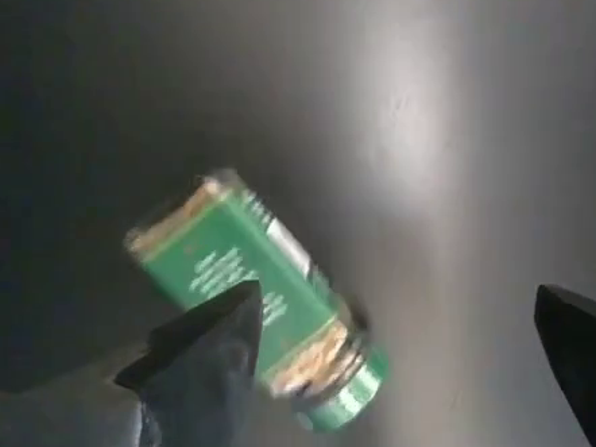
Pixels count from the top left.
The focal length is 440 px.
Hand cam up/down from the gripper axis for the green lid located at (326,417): down
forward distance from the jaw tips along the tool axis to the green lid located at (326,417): 3.2 centimeters
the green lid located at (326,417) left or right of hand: left
